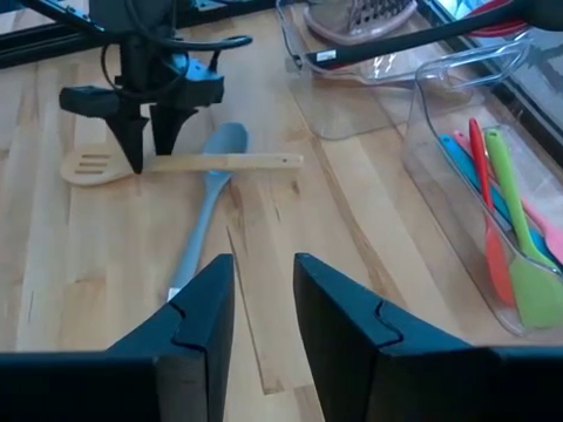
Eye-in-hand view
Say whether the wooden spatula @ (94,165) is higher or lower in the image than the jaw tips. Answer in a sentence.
In the image, the wooden spatula @ (94,165) appears higher than the jaw tips.

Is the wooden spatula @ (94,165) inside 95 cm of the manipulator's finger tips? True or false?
true

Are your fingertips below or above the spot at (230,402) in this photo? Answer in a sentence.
The fingertips appear above the spot at (230,402) in the photo.

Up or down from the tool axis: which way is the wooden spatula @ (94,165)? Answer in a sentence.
It's down.

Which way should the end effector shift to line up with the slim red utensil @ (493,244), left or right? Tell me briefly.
Confirmed: right.

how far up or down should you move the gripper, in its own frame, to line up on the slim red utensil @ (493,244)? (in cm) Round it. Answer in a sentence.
It's 9 cm down in the gripper's frame.

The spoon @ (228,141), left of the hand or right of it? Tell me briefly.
Left, that's it.

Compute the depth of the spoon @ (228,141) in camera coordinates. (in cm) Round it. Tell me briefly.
Approximately 45 cm.

